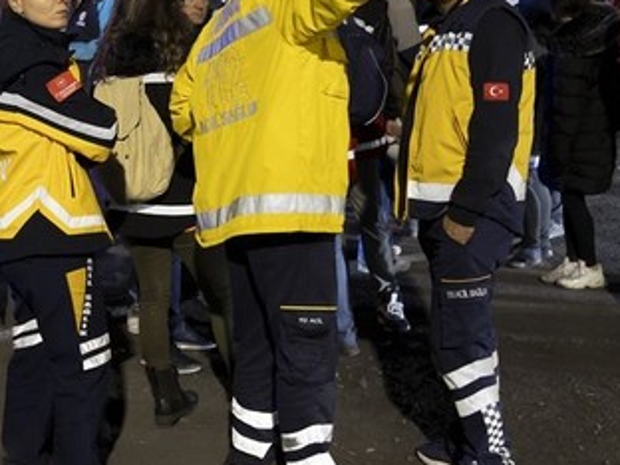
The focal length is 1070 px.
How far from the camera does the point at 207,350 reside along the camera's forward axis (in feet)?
18.7

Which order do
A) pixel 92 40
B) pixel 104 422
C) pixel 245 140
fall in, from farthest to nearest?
pixel 92 40 > pixel 104 422 > pixel 245 140

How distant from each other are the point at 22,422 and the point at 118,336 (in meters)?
2.04

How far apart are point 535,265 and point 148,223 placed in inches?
137

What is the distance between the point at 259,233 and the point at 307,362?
480 mm

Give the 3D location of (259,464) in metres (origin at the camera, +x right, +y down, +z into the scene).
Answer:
(-0.19, 0.87, 3.99)

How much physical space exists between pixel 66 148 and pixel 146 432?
5.24 feet

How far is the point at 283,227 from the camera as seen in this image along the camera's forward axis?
3344 mm

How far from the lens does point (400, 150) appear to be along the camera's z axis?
3.98 m

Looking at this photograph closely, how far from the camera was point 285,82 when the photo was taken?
3285 mm

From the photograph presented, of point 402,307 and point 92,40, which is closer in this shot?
point 402,307

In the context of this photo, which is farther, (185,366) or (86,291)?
(185,366)

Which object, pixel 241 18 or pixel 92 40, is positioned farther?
pixel 92 40

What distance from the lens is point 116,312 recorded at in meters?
6.40

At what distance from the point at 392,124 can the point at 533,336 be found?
1.37 meters

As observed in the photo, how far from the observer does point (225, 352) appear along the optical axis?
449 centimetres

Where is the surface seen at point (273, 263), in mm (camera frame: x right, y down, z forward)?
(-125, 103, 3533)

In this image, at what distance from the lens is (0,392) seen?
16.9ft

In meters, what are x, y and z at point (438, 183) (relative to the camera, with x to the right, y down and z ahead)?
(0.44, -0.17, 3.77)

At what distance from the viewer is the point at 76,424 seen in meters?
3.61

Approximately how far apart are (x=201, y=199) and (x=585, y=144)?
11.2ft

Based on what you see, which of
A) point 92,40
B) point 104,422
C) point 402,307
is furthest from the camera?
point 92,40

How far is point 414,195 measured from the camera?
12.6 ft
